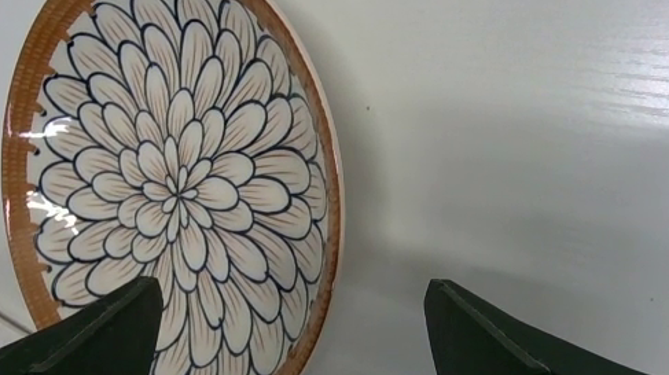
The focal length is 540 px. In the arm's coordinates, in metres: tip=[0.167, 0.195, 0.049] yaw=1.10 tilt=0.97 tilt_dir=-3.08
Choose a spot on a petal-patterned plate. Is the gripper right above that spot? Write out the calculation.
Petal-patterned plate: pixel (171, 144)
Where the gripper would land: (334, 278)
Error right in the picture ≈ -0.100 m
Error up in the picture ≈ 0.046 m
Picture right, in the arm's axes = (cos(yaw), sin(yaw)) = (cos(1.10), sin(1.10)) = (0.454, 0.891)
Picture up, in the arm's axes = (-sin(yaw), cos(yaw)) = (-0.891, 0.454)
Move = error right * picture right + error up * picture up = -0.100 * (0.454, 0.891) + 0.046 * (-0.891, 0.454) = (-0.086, -0.068) m
Target = tip + move = (0.167, 0.195) + (-0.086, -0.068) = (0.081, 0.127) m
Length of the move = sqrt((-0.086)^2 + (-0.068)^2) = 0.110 m
Lined up (within 0.02 m)? 0.110 >= 0.02, so no
